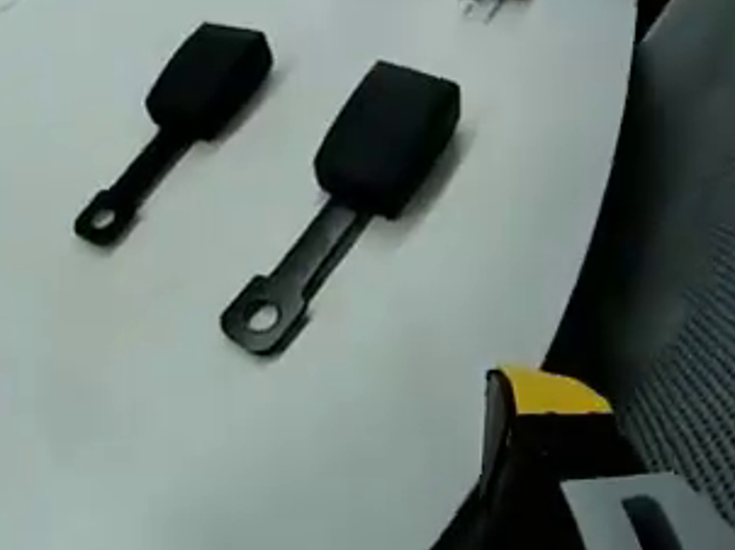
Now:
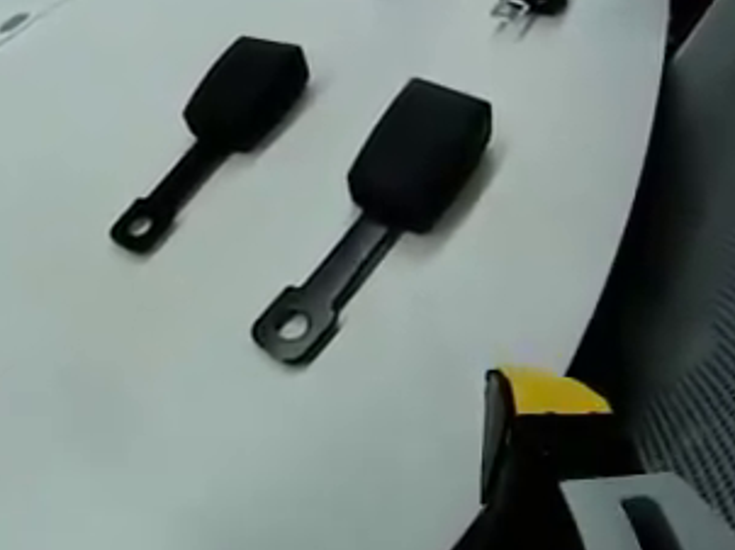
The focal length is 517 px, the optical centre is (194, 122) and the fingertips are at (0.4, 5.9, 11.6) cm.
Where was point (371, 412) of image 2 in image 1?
[345, 403]
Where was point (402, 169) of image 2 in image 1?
[370, 153]
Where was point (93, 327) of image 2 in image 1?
[59, 323]
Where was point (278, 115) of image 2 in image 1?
[241, 102]
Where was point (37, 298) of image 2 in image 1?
[2, 295]
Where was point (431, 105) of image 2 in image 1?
[398, 88]
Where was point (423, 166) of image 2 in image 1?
[391, 150]
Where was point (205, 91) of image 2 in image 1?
[167, 79]
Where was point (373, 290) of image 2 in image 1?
[343, 277]
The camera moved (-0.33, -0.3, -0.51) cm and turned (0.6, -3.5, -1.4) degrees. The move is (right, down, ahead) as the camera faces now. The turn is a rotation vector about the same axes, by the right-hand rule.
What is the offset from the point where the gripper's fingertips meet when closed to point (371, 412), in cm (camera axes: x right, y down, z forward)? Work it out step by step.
Same point in image 1: (345, 403)
Lens distortion: too large to triangulate
Depth ≈ 16.7 cm
Right of the camera ≈ 6.8 cm
Down from the camera ≈ 11.1 cm
From the fingertips = (right, down, depth) − fingertips = (6.8, 11.1, 16.7) − (0.4, 5.9, 11.6) = (6.4, 5.2, 5.1) cm
Is that point where the fingertips would close? no
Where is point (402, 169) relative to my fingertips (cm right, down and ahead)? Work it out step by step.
Same point in image 1: (370, 153)
Lens distortion: small
Without the rotation = (370, 153) rotated by (-0.6, 3.5, 1.4) degrees = (405, 164)
Shift in y = 164 − 169 = -5 px, too small to triangulate
Depth ≈ 22.2 cm
Right of the camera ≈ 9.5 cm
Down from the camera ≈ 2.1 cm
From the fingertips = (right, down, depth) − fingertips = (9.5, 2.1, 22.2) − (0.4, 5.9, 11.6) = (9.1, -3.8, 10.6) cm
Is that point where the fingertips would close? no
